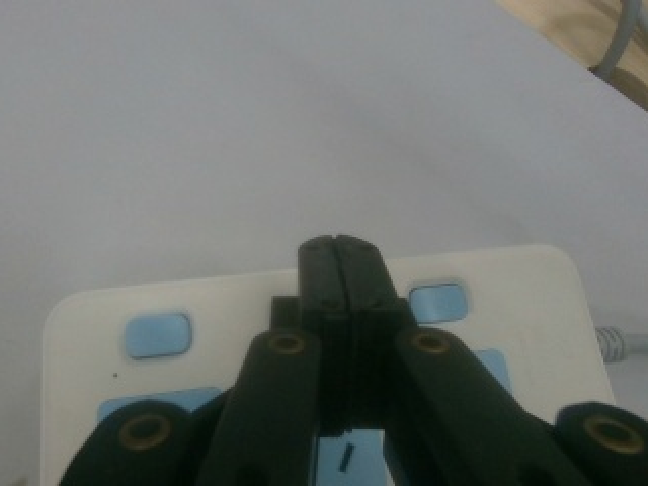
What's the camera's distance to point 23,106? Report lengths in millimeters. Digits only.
163
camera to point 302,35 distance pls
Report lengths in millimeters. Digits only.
193
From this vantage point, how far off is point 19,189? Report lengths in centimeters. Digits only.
15.5
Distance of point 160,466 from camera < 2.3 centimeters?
No.
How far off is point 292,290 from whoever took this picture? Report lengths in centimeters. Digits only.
13.3
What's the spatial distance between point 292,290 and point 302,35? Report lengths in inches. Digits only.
4.8
